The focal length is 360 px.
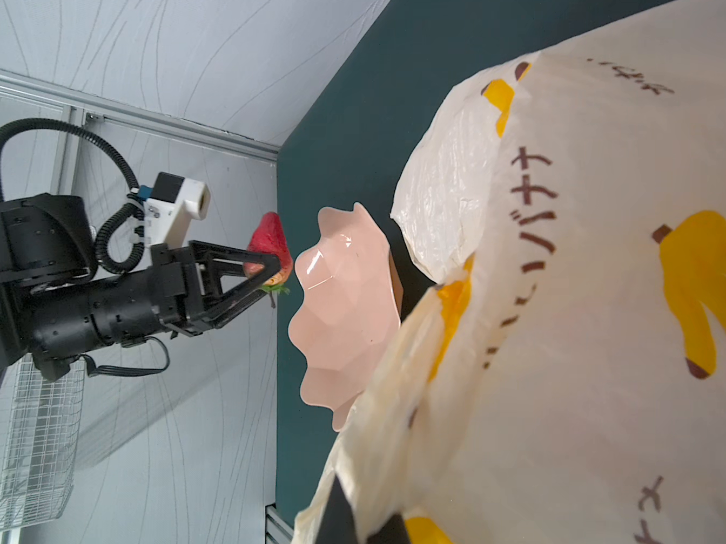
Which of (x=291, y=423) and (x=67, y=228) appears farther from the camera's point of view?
(x=291, y=423)

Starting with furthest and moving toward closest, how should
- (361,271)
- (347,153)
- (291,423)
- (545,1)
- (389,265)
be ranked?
(291,423) > (347,153) > (361,271) > (389,265) > (545,1)

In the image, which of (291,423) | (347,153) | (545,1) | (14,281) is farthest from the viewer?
(291,423)

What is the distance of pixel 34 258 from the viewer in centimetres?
28.2

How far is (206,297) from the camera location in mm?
316

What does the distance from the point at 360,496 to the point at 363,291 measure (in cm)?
43.5

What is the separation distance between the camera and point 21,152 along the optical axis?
0.612m

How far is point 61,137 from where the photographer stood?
0.638 m

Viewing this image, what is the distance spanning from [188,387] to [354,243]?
0.442 meters

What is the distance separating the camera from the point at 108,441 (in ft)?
2.005

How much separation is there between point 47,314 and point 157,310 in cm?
8.2

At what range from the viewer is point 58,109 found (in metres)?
0.653

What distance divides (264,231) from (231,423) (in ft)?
1.665

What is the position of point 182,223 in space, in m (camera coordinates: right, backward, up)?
(-0.172, -0.341, 0.044)

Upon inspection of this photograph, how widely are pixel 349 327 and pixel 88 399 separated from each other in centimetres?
47.0

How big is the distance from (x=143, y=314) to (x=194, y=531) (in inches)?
21.31

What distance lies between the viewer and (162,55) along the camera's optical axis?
605mm

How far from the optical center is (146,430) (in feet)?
2.110

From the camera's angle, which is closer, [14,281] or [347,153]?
[14,281]

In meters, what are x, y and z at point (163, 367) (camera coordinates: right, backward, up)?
(-0.373, -0.675, -0.166)

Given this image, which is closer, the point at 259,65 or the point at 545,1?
the point at 545,1

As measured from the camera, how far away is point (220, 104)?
0.730 m

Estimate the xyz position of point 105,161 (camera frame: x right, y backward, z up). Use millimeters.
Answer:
(-496, -684, 201)
